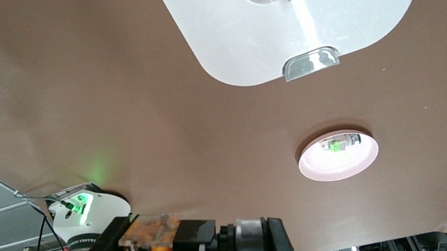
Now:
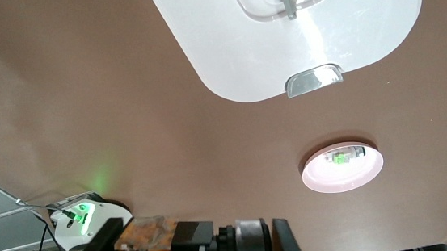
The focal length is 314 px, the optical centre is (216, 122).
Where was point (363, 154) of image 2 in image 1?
[358, 142]
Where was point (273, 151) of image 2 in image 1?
[270, 139]
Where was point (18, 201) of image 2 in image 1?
[16, 193]
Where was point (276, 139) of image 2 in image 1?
[273, 127]
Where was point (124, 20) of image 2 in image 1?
[122, 7]
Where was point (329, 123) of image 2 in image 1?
[325, 110]
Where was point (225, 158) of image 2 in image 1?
[222, 147]
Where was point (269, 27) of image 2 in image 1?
[267, 9]
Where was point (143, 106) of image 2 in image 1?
[141, 95]
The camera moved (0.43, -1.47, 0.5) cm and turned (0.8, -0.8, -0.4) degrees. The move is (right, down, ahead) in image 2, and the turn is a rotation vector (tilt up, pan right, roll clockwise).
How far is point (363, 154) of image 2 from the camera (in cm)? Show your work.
Match in image 1: (358, 142)
Lens distortion: small
Corrected for the turn = (358, 142) rotated by (-0.8, 0.8, 0.4) degrees = (363, 148)
Parallax in y = 148 − 154 = -6 px, too small to triangulate
Depth ≈ 68.2 cm
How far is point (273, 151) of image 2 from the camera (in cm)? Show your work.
Match in image 1: (270, 139)
Lens distortion: small
Corrected for the turn = (270, 139) rotated by (-0.8, 0.8, 0.4) degrees = (274, 144)
Parallax in y = 144 − 151 = -7 px, too small to triangulate
Depth ≈ 69.2 cm
